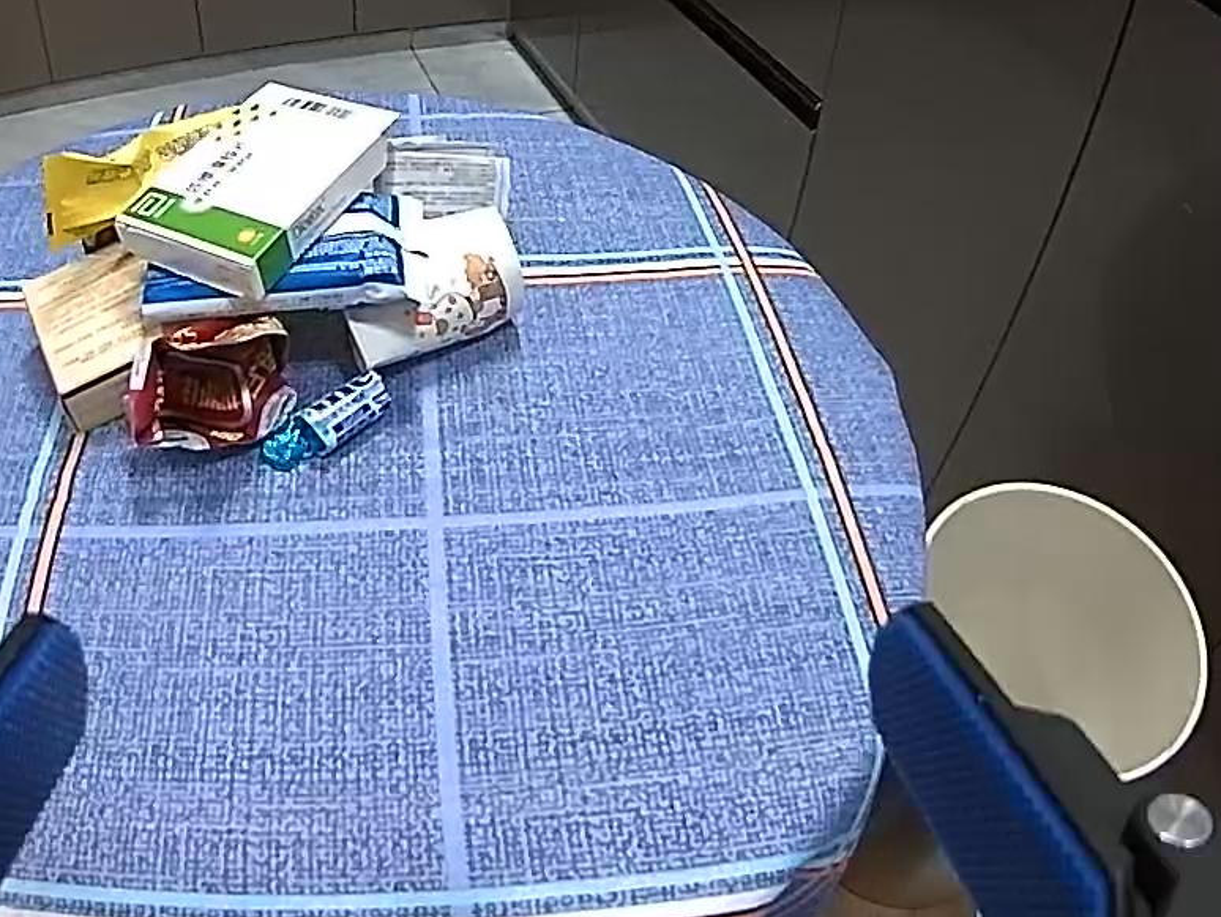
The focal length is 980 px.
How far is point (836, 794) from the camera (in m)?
0.29
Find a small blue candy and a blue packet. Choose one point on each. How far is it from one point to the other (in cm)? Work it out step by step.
Small blue candy: pixel (332, 422), depth ≈ 38.9 cm
Blue packet: pixel (347, 264), depth ≈ 39.1 cm
Difference across the image ≈ 6.4 cm
Depth difference = 39.1 − 38.9 = 0.2 cm
Distance = √(difference across the image² + depth difference²) = √(6.4² + 0.2²) = 6.4 cm
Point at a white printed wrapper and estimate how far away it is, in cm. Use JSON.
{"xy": [458, 303], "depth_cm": 42.1}
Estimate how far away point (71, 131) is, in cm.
168.0
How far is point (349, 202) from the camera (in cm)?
42.1
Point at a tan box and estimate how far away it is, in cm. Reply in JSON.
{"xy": [87, 327], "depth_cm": 39.8}
